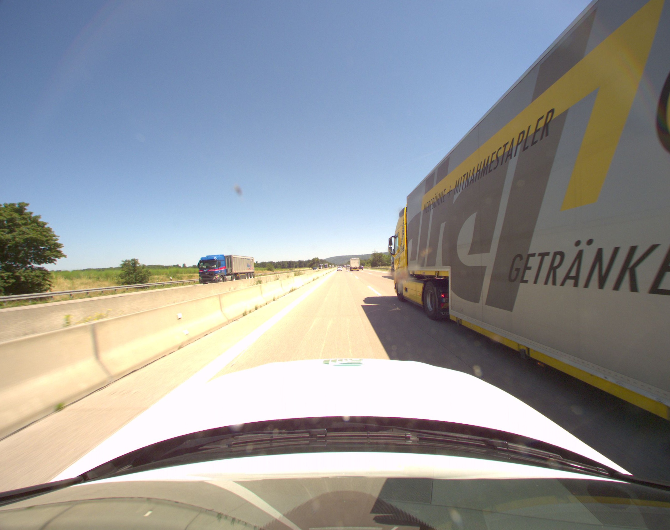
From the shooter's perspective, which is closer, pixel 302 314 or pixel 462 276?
pixel 462 276

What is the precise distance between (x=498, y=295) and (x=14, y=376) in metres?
6.02

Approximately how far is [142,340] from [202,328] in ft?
5.10

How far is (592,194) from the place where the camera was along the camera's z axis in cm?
246

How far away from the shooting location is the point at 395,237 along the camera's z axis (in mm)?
10564

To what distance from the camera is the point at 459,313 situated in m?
5.34

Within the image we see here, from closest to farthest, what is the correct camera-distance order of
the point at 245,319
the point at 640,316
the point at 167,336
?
the point at 640,316 → the point at 167,336 → the point at 245,319

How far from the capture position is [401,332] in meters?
5.60

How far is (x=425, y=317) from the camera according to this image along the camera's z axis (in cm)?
719

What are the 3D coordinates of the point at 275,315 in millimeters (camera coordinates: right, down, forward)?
(-2022, 1612, 7928)

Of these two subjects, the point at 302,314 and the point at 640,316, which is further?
the point at 302,314

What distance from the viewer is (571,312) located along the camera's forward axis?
2730mm

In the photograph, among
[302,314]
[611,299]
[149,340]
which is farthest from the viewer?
[302,314]

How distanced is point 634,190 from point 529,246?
49.5 inches

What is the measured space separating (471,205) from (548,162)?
1741 millimetres

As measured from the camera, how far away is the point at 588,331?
8.33 ft

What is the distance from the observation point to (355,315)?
25.3 ft

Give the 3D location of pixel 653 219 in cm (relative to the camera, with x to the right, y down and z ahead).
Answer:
(252, -35, 201)

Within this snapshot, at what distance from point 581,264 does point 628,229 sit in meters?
0.51

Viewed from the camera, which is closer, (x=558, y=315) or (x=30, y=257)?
(x=558, y=315)

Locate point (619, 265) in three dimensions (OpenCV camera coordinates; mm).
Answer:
(2506, 20, 2240)

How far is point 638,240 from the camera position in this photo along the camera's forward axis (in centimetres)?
209

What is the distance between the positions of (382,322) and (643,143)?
17.6 ft
